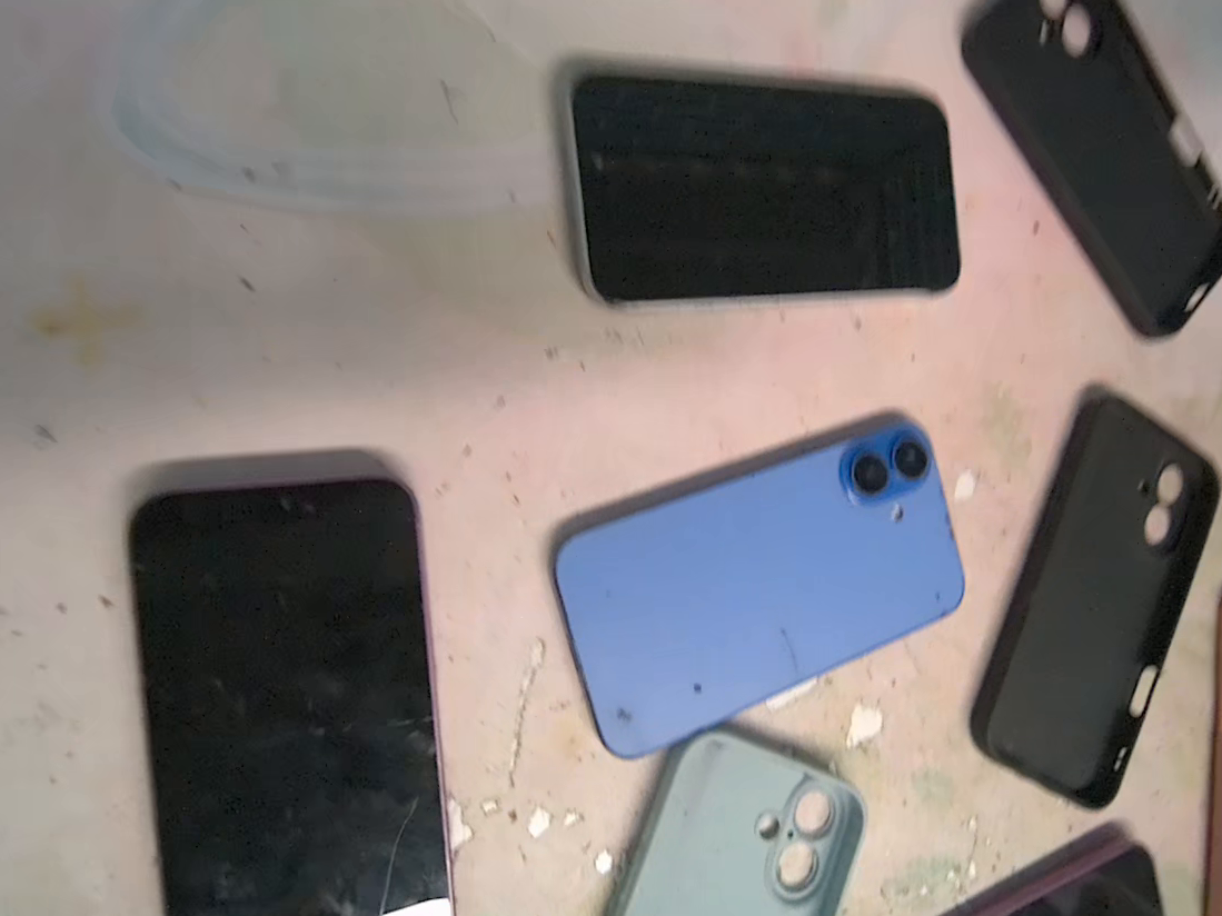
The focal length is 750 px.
Would a 10 cm gap between the fingers be too small for the blue phone at [743, 579]? Write 1 for yes and 0 for no. -> 0
hey, in this photo is the black case at [1099, 588] on the left or right side of the blue phone at [743, 579]? -> right
